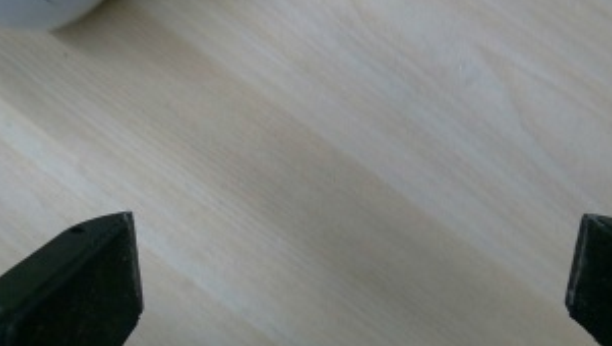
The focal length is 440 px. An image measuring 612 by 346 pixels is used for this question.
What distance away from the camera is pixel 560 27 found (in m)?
0.190

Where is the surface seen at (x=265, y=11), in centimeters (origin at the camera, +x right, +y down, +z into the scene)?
(-1.8, -7.0, 19.7)

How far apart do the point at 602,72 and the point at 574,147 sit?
3.5cm

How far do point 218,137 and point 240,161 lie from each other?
0.57 inches

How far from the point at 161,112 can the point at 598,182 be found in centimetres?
19.0

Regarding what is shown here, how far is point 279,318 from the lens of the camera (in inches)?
7.33

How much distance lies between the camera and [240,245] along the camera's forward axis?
190 mm

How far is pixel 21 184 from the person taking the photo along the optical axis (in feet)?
0.648

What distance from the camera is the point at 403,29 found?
7.62 inches

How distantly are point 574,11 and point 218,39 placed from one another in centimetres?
15.4

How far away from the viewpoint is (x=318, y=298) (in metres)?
0.186

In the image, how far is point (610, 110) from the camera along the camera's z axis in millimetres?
186

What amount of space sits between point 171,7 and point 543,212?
0.184 meters

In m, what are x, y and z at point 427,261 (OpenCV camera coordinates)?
(0.052, 0.038, 0.185)

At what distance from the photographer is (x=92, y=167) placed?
0.196m

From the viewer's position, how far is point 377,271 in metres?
0.186

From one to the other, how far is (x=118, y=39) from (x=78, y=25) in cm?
2.0

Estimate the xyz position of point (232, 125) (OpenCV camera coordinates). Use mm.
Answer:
(-32, -20, 194)
